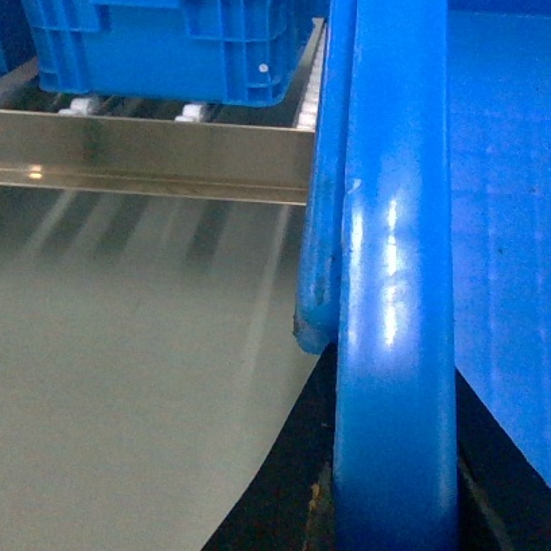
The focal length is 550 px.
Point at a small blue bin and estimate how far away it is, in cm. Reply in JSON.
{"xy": [186, 11], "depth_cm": 62.1}
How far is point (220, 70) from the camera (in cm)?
67.2
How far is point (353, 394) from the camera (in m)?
0.069
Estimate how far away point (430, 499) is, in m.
0.063
